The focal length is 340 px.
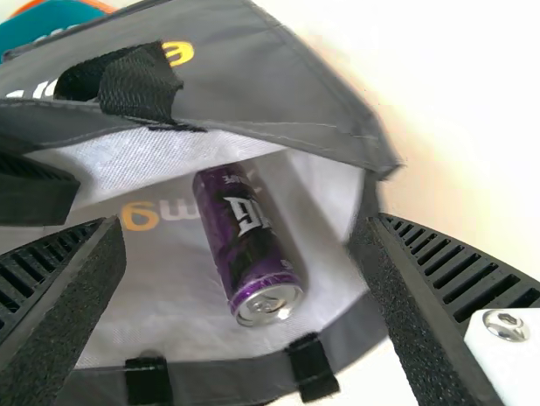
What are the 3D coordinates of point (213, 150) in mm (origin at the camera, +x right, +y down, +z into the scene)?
(-28, -26, 169)

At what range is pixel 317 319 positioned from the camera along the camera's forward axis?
0.261m

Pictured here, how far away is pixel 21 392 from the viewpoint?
6.1 centimetres

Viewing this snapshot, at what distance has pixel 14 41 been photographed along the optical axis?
55.5 cm

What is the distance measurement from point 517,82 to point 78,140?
36.5cm

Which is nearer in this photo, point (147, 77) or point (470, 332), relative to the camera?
point (470, 332)

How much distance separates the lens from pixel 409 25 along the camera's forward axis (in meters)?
0.352

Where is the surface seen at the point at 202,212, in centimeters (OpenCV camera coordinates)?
(-6.4, 0.9, 32.7)

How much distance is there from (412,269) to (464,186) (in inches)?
11.97

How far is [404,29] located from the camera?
0.361 meters

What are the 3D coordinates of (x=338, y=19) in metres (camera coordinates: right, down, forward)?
(0.083, -0.223, 0.415)

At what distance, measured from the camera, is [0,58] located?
1.793 ft

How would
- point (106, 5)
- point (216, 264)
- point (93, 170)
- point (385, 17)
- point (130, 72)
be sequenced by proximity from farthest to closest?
point (106, 5) > point (385, 17) > point (216, 264) > point (93, 170) > point (130, 72)

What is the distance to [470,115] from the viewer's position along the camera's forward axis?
37.4 centimetres

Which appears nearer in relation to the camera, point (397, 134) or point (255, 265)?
point (255, 265)

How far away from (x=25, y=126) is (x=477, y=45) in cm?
36.2

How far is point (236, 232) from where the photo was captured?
287 mm

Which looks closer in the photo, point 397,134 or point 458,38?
point 458,38

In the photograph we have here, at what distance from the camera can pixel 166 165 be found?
0.168m

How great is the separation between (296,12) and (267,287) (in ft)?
1.246

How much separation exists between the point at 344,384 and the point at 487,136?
288 millimetres

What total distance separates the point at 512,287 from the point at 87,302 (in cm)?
10.1

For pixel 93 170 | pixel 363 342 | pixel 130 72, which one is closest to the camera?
pixel 130 72
